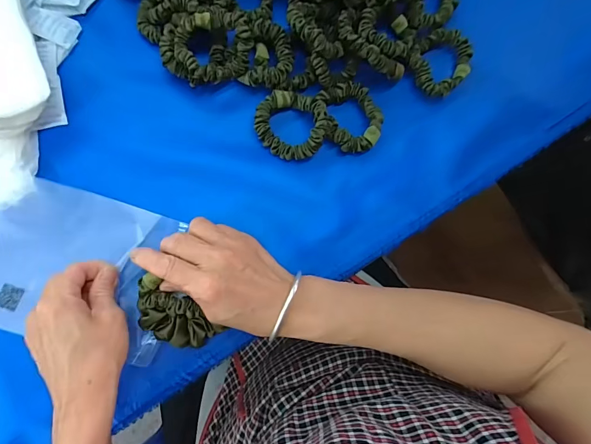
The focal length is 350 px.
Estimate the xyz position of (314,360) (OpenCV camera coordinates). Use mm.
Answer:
(18, 146, 368)

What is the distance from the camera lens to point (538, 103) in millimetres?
390

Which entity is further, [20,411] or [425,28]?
[425,28]

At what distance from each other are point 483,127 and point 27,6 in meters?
0.46

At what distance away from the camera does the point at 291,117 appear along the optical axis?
0.36 meters

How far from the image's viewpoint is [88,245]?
310mm

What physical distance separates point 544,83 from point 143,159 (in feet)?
1.37

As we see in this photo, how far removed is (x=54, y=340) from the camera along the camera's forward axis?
22.6 cm

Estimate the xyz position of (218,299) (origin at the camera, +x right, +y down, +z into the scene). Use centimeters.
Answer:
(-5.7, 5.7, 25.0)

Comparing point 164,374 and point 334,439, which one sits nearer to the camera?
point 334,439

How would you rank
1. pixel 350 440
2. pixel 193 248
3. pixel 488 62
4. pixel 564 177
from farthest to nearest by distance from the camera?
pixel 564 177
pixel 488 62
pixel 193 248
pixel 350 440

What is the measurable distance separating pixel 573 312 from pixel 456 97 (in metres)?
0.43

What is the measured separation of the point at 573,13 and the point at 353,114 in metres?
0.27

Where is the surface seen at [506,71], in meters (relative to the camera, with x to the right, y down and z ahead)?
(0.217, -0.155, 0.401)

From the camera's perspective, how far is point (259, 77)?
0.33 metres

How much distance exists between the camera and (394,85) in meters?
0.38

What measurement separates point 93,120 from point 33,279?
0.16 meters

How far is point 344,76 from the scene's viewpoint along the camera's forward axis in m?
0.36

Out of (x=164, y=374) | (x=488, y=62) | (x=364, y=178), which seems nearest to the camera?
(x=164, y=374)

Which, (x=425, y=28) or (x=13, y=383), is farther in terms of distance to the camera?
(x=425, y=28)

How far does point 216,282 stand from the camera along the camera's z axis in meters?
0.25

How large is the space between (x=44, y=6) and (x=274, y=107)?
0.799 feet

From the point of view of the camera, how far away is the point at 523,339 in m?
0.29
